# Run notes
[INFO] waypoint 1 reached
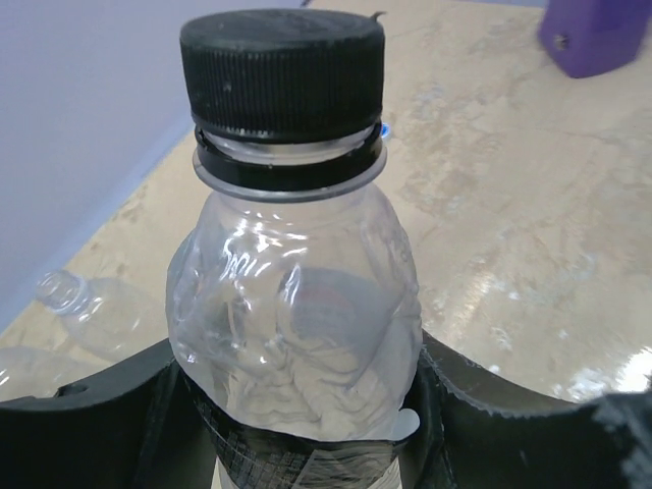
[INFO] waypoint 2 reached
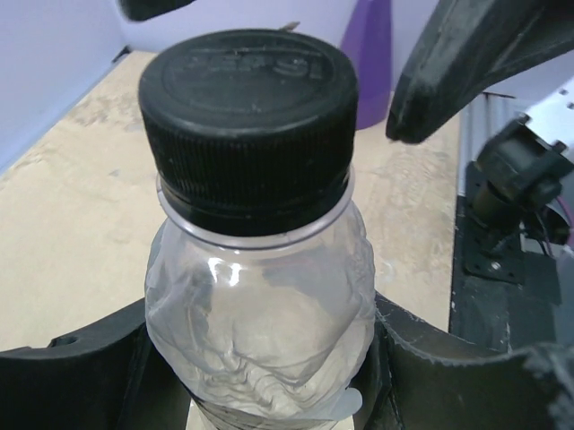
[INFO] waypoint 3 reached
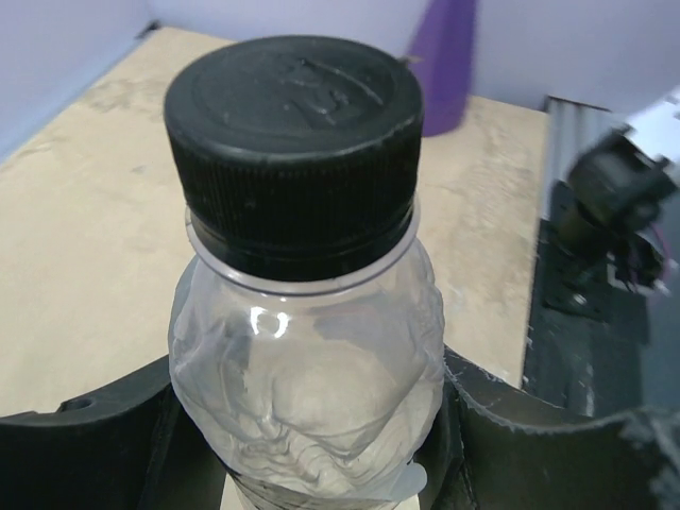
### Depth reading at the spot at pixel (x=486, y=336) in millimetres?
Approx. 434 mm

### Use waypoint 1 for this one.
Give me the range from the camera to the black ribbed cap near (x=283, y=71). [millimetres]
Approx. 51 mm

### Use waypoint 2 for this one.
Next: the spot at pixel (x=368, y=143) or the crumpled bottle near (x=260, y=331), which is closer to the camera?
The crumpled bottle near (x=260, y=331)

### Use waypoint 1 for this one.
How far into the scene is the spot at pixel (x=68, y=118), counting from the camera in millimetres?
Approx. 569 mm

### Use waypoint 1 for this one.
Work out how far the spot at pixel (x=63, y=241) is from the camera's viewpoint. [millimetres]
Approx. 627 mm

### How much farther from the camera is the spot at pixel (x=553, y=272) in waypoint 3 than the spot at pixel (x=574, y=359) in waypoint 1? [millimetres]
125 mm

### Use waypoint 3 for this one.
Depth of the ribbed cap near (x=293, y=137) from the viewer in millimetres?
Approx. 52 mm

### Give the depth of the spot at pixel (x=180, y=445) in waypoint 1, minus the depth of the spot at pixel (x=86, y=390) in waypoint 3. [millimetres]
-300 mm

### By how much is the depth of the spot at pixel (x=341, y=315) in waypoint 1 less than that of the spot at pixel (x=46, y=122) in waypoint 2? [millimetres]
571 mm

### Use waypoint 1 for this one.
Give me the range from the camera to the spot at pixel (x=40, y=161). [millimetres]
Approx. 563 mm

